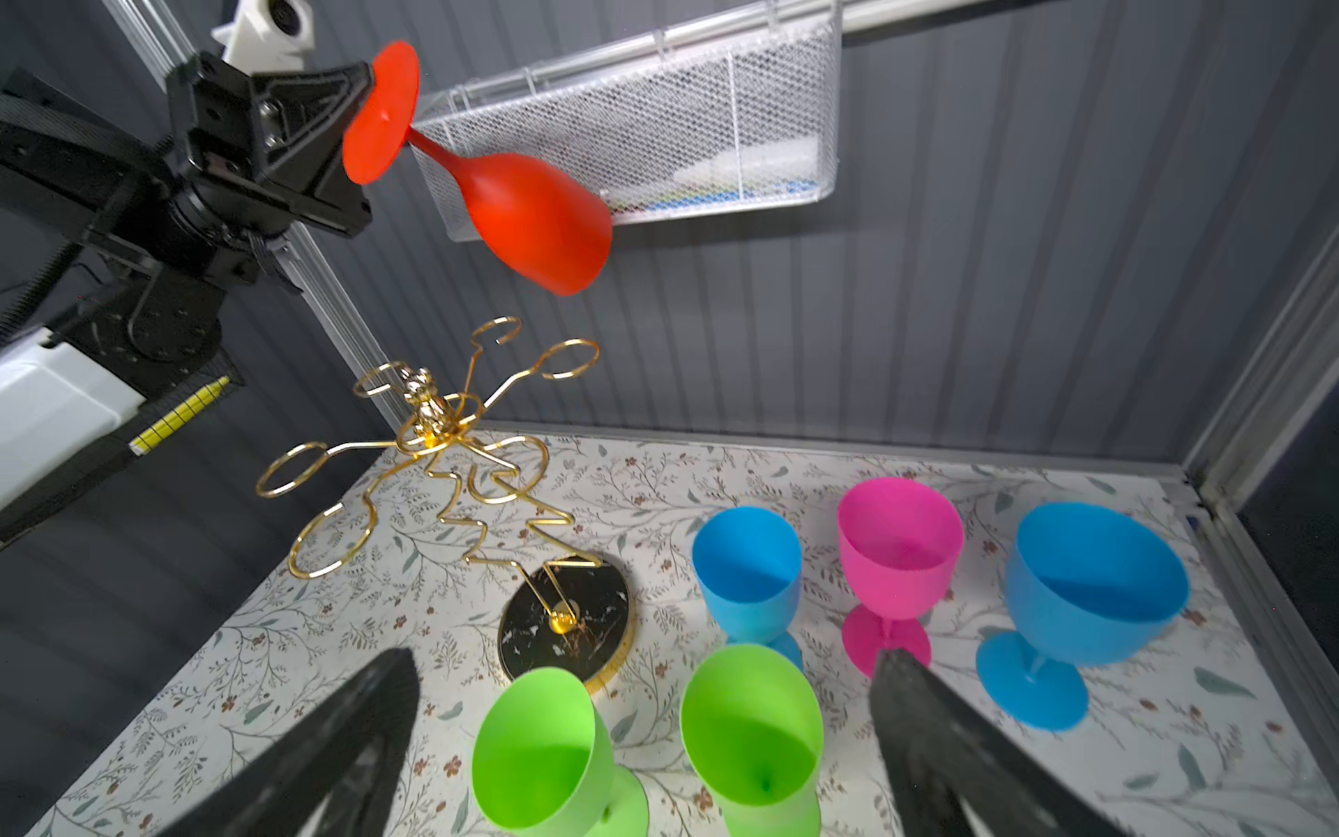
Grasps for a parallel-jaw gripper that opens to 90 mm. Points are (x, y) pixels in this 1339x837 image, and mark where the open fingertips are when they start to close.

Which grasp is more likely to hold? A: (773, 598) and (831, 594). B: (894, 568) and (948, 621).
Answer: B

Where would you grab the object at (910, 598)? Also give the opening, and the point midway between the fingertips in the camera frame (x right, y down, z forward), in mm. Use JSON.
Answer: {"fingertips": [[833, 529], [962, 561]], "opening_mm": 90, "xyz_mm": [194, 100, 364]}

